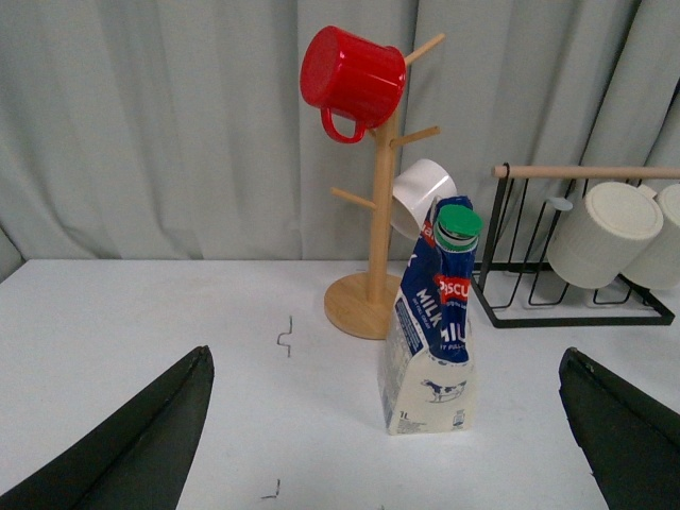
depth reading for the milk near (430, 340) - 12.3 in
camera-to-mug tree near (377, 213) distance - 17.9 in
the point at (510, 154) camera distance - 21.0 in
direct distance the mug tree near (377, 213)–the milk near (430, 340) - 7.2 in
depth to the point at (148, 106) - 19.1 in
